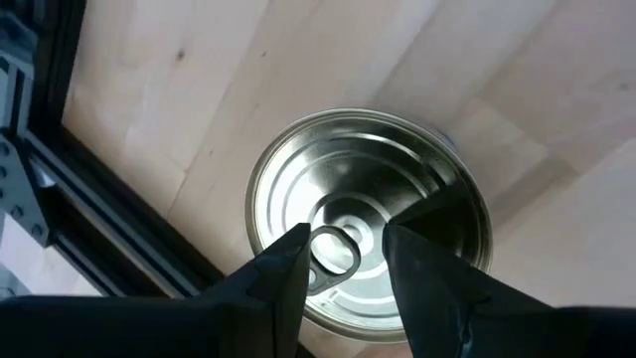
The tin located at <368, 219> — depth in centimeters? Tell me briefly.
Looking through the camera, the tin located at <368, 219> is about 11.7 centimetres away.
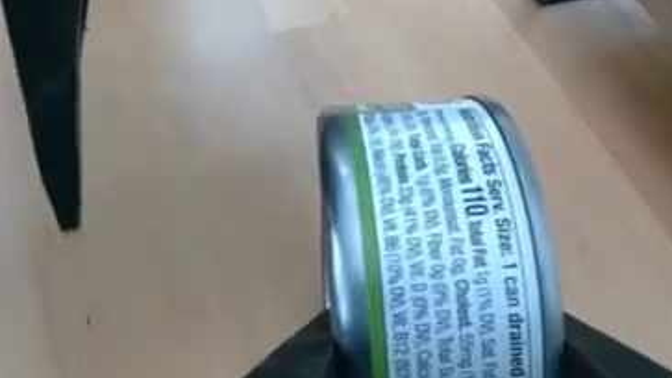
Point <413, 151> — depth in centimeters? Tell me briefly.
Looking through the camera, point <413, 151> is about 10.0 centimetres away.
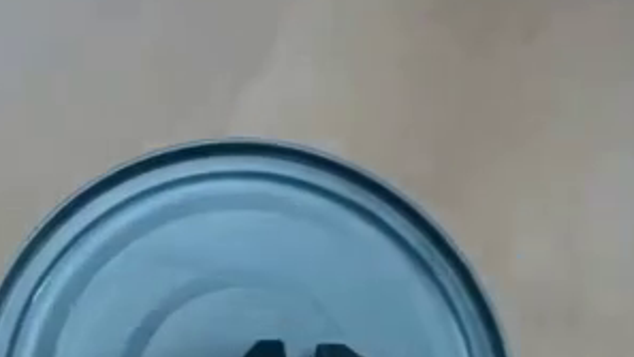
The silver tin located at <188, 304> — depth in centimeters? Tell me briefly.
Looking through the camera, the silver tin located at <188, 304> is about 13.1 centimetres away.
